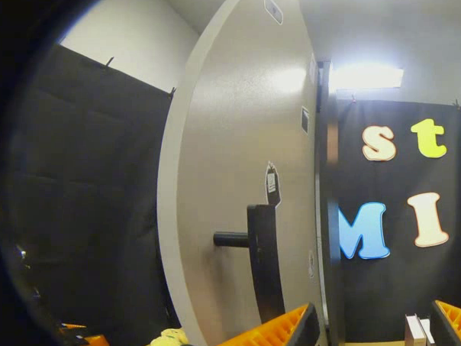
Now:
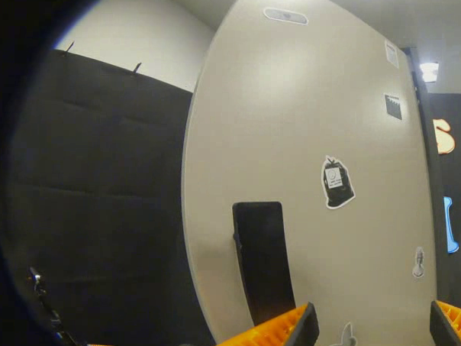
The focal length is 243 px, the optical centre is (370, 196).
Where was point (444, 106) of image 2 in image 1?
[392, 114]
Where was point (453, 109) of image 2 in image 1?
[400, 117]
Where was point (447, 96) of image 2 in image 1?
[397, 104]
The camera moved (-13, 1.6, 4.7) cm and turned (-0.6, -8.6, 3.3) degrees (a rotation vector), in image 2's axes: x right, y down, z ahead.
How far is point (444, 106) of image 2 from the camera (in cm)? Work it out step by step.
Same point in image 1: (392, 114)
Lens distortion: too large to triangulate
Depth ≈ 123.8 cm
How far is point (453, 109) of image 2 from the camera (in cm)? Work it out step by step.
Same point in image 1: (400, 117)
Lens distortion: too large to triangulate
Depth ≈ 122.5 cm
